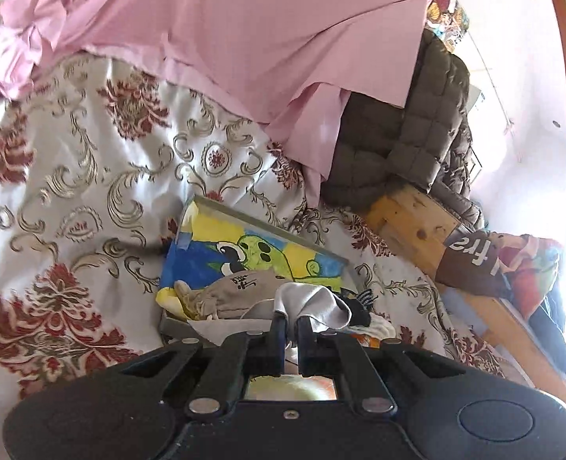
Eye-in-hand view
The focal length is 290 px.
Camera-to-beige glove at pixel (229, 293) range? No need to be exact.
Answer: 0.33 meters
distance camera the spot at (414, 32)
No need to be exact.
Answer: 0.68 meters
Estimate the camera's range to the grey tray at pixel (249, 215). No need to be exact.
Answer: 0.52 meters
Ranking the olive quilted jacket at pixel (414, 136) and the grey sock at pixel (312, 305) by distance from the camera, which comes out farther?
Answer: the olive quilted jacket
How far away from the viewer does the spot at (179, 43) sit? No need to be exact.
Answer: 0.65 meters
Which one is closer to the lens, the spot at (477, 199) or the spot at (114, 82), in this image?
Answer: the spot at (114, 82)
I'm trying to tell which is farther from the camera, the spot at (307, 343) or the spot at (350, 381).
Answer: the spot at (307, 343)
